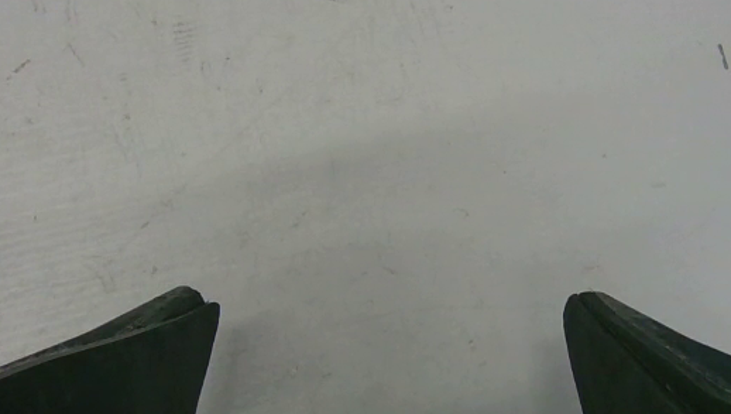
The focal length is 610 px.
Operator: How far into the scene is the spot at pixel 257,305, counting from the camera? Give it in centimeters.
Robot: 18.3 cm.
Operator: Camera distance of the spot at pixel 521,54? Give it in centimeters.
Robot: 23.7 cm.
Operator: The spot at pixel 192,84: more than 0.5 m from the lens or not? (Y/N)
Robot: N.
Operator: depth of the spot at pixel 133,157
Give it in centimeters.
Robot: 19.8 cm.
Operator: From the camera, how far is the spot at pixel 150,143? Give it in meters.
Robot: 0.201 m.
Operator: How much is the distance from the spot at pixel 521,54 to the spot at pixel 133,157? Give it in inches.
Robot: 5.7 in.
